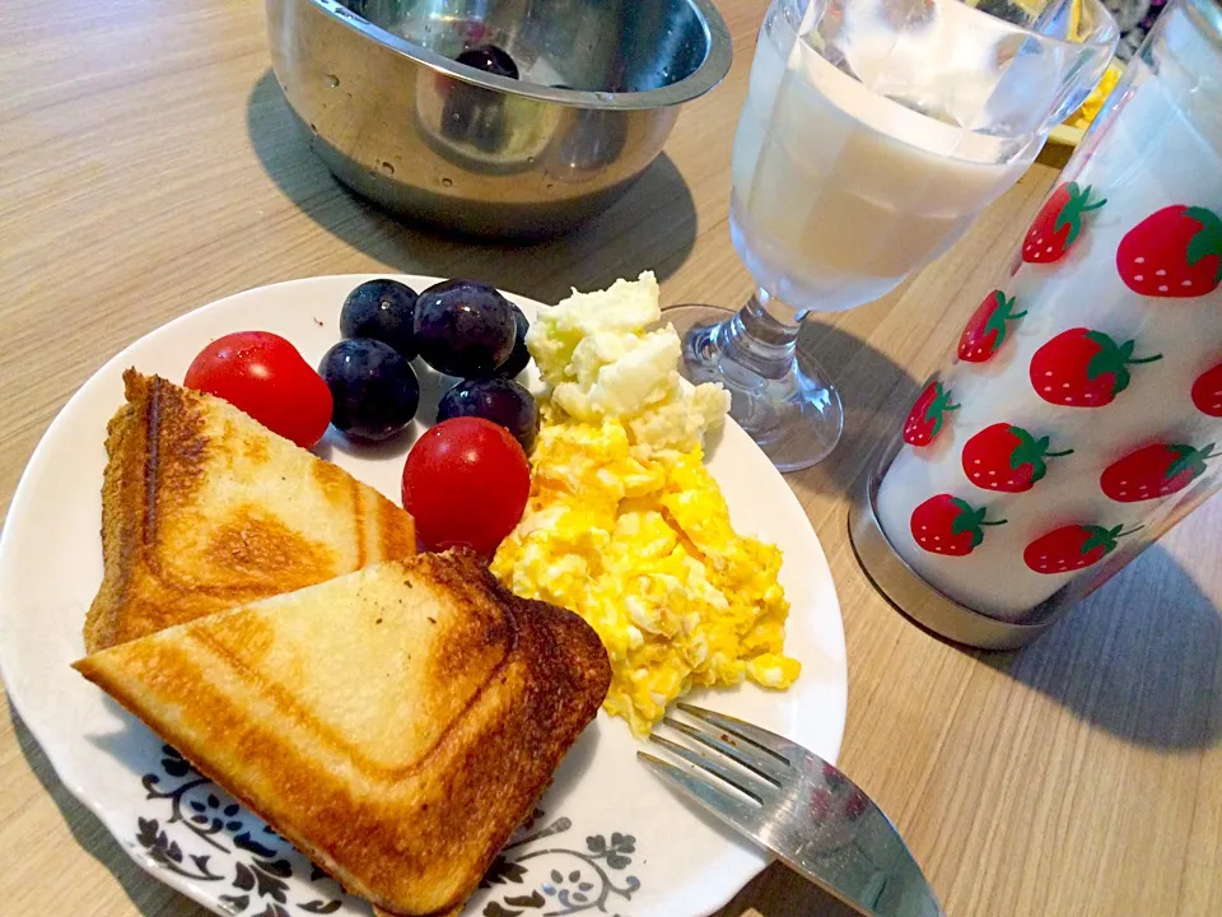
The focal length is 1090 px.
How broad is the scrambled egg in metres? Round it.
approximately 0.06 m

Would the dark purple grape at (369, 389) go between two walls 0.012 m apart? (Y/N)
N

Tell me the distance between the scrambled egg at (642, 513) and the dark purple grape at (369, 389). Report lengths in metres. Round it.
approximately 0.08 m

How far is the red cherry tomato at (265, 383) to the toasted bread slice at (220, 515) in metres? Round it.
approximately 0.04 m

